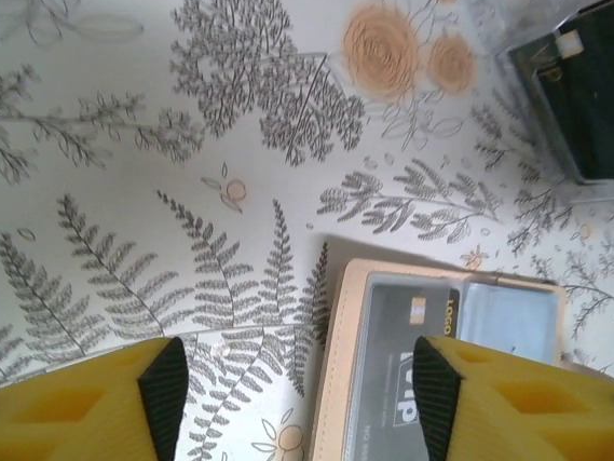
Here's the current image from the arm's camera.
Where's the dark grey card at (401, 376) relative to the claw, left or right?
I'm going with right.
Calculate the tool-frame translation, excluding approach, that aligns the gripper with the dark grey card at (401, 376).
The gripper should go 44 millimeters to the right and 70 millimeters down.
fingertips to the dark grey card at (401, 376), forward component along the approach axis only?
Roughly 57 millimeters.
